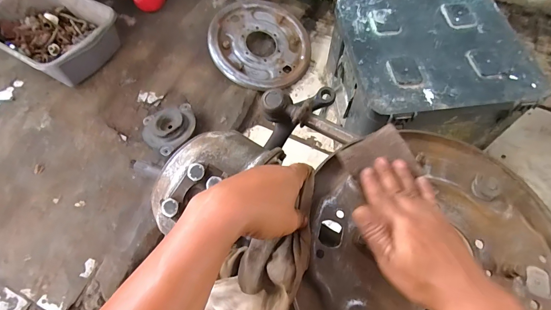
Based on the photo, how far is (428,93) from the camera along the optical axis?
2.034ft

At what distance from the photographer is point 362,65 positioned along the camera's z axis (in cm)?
65.5

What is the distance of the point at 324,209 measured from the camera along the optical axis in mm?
358

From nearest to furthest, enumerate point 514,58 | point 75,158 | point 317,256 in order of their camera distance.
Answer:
point 317,256
point 514,58
point 75,158

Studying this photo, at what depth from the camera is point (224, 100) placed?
0.856 m

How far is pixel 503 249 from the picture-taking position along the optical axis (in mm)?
341

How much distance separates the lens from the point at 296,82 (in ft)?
2.973

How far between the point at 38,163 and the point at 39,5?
480 mm

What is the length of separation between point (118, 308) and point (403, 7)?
784mm

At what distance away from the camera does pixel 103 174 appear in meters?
0.767

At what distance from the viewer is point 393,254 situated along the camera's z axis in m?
0.287

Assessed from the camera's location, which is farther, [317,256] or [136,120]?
[136,120]

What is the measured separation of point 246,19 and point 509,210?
0.795m

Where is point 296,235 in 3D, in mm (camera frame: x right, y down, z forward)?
(24, 88, 345)

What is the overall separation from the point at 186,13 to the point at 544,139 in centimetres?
107.7

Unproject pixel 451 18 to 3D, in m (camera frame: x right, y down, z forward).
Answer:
(0.398, -0.309, 0.705)

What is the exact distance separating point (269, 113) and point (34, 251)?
1.979 feet

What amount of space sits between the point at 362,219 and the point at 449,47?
55.8cm

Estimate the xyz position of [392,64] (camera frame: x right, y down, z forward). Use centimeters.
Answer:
(24.4, -18.8, 65.4)

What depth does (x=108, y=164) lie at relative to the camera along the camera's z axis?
2.559 ft

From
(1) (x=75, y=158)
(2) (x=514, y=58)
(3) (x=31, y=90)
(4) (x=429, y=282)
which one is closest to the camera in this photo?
(4) (x=429, y=282)

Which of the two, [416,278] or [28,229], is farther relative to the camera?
[28,229]

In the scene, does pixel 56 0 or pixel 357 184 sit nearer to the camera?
pixel 357 184
